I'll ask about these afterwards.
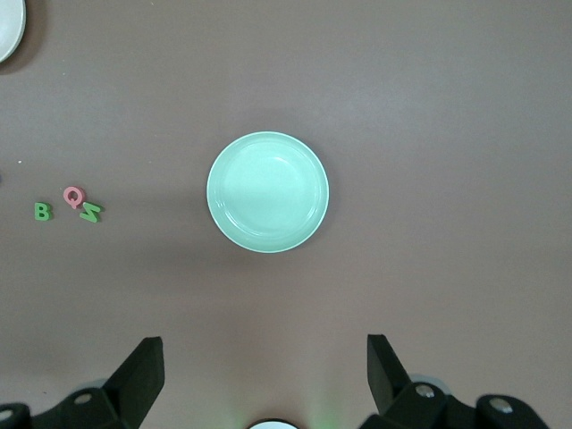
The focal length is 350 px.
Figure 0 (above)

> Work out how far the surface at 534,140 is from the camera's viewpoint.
~55.0cm
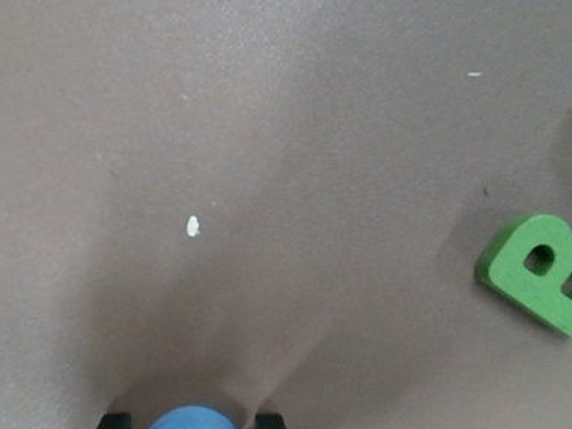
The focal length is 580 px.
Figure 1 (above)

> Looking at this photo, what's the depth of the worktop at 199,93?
~14.8cm
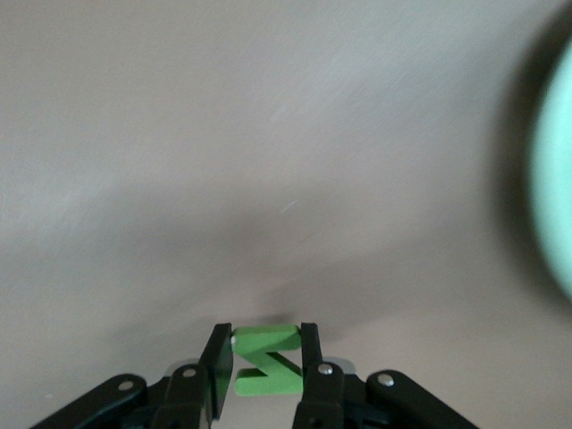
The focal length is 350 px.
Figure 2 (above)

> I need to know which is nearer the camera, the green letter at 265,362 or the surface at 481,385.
the green letter at 265,362
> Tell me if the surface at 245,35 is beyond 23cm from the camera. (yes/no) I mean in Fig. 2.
no
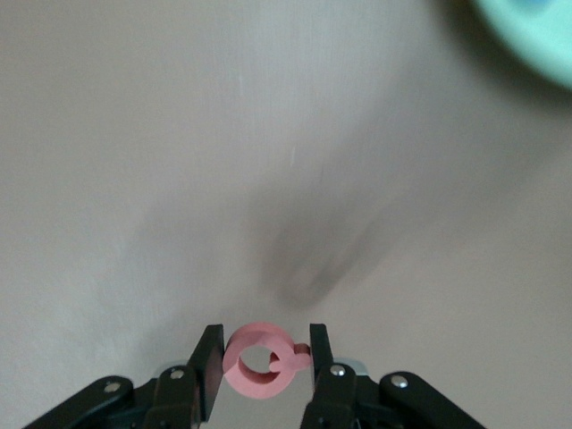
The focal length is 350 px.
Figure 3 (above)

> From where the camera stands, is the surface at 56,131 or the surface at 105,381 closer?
the surface at 105,381
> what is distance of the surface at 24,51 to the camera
~17.2cm
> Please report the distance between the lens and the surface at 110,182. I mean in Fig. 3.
~18.5cm
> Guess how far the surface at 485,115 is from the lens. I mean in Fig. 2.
~16.6cm
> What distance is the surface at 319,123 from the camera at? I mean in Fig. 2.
~16.6cm
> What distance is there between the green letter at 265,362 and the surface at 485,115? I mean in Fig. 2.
~15.5cm
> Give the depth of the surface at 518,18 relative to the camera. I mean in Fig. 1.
~15.2cm
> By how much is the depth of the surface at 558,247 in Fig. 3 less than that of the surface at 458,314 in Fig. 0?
41.6cm
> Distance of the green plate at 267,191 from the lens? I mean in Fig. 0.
~58.0cm
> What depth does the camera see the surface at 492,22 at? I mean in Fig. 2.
~15.9cm
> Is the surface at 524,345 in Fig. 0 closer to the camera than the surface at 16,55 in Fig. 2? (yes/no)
no
